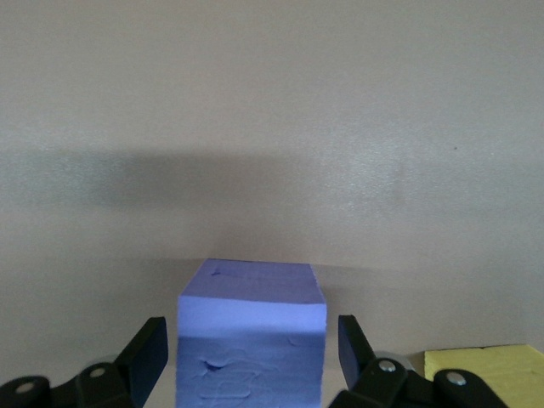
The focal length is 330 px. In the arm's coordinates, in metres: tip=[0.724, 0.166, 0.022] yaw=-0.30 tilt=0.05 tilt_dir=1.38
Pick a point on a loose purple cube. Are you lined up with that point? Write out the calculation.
Loose purple cube: pixel (252, 293)
Where the gripper would land: (252, 325)
Error right in the image ≈ 0.003 m
Error up in the image ≈ 0.025 m
Image right, in the arm's axes = (cos(yaw), sin(yaw)) = (cos(-0.30), sin(-0.30)) = (0.955, -0.296)
Image up, in the arm's axes = (-sin(yaw), cos(yaw)) = (0.296, 0.955)
Move = error right · image right + error up · image up = 0.003 · (0.955, -0.296) + 0.025 · (0.296, 0.955) = (0.010, 0.023) m
Target = tip + move = (0.724, 0.166) + (0.010, 0.023) = (0.734, 0.189) m
Distance to move = √(0.010² + 0.023²) = 0.025 m
Lined up (within 0.02 m)? 0.025 ≥ 0.02, so no
